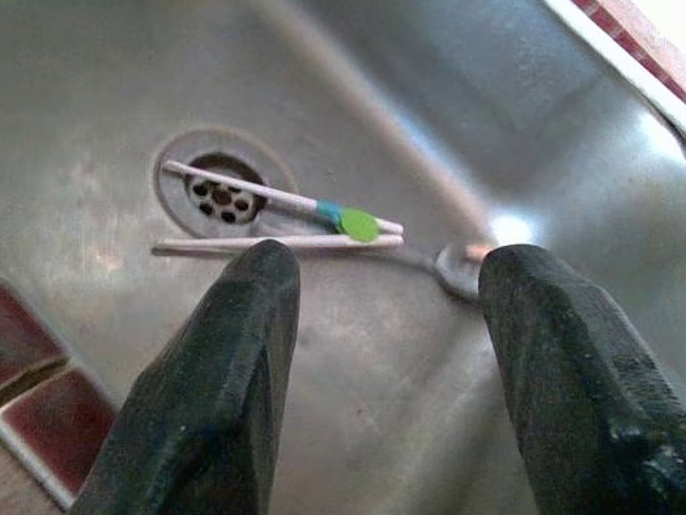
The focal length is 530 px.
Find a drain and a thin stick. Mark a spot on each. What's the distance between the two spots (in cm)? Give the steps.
Drain: pixel (213, 209), depth ≈ 29.5 cm
Thin stick: pixel (289, 199), depth ≈ 31.3 cm
Gap in the image plane ≈ 4.1 cm
Depth gap = 31.3 - 29.5 = 1.8 cm
Distance = sqrt(gap in the image plane^2 + depth gap^2) = sqrt(4.1^2 + 1.8^2) = 4.5 cm
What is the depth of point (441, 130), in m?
0.366
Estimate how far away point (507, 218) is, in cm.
35.5
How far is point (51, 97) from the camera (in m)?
0.278
